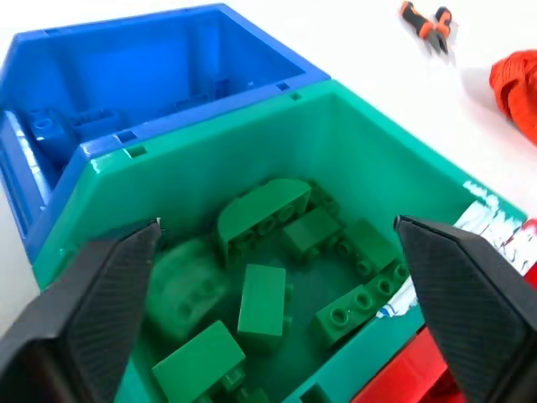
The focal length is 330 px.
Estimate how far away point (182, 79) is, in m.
0.261
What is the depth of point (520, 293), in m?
0.060
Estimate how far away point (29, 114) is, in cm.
19.7
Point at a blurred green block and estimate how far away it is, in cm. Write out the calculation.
Pixel: (183, 281)
Edges: (151, 321), (213, 251)
Apparent size = sqrt((213 - 151)^2 + (321 - 251)^2) = 94 px
Actual size: about 4.7 cm
Distance from the camera = focal length * actual size / apparent size = 330 * 4.7 / 94 = 16.5 cm
